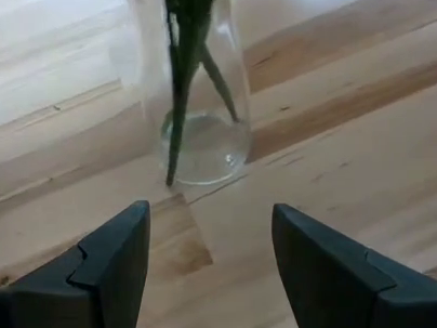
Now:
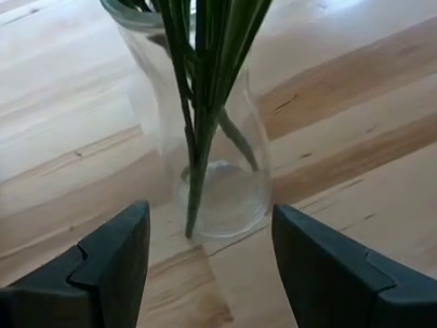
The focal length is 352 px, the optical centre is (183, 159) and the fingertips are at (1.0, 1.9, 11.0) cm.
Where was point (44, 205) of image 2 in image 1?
[21, 158]
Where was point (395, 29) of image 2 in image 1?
out of view
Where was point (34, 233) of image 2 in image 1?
[10, 186]
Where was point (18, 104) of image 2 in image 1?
out of view
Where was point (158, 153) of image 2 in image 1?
[140, 106]
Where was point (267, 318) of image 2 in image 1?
[246, 260]
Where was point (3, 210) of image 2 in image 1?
out of view
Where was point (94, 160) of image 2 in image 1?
[73, 114]
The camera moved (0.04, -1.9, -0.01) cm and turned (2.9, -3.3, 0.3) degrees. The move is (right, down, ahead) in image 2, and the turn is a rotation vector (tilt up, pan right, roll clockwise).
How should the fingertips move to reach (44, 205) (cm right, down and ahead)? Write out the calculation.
Same point in image 1: (21, 158)
Lens distortion: small
Corrected for the turn = (21, 158) rotated by (-2.9, 3.3, -0.3) degrees = (45, 176)
Disparity in y = 176 − 205 = -29 px
Pixels from centre = 176 − 159 = 17 px
Depth = (focal length × move down − pixels from centre × move ahead) / disparity = (352 × (-1.9) − 17 × (-0.01)) / (-29) = (-668.8 − (-0.17)) / (-29) = -668.63 / (-29) = 23.1 cm
Right of the camera = (x − centre x) × depth / focal length = (44 − 183) × 23.1 / 352 = -9.1 cm
Down from the camera = (y − centre y) × depth / focal length = (205 − 159) × 23.1 / 352 = 3.0 cm
Offset = (right, down, depth) − fingertips = (-9.1, 3.0, 23.1) − (1.0, 1.9, 11.0) = (-10.1, 1.1, 12.1) cm
Would closing now pinch that exact spot? no
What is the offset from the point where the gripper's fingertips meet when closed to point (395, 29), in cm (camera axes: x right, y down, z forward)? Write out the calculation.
Same point in image 1: out of view, so can't triangulate
Estimated depth ≈ 25.8 cm
Right of the camera ≈ 15.7 cm
Down from the camera ≈ -9.7 cm
Offset = (right, down, depth) − fingertips = (15.7, -9.7, 25.8) − (1.0, 1.9, 11.0) = (14.7, -11.6, 14.8) cm
Would closing now pinch that exact spot? no
